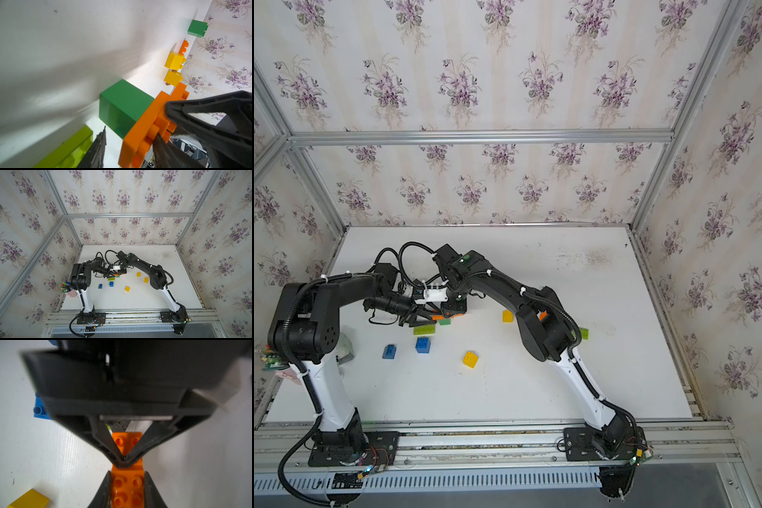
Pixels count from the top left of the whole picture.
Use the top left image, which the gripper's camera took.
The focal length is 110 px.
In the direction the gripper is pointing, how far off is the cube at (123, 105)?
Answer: 13 mm
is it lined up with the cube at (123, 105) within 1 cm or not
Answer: no
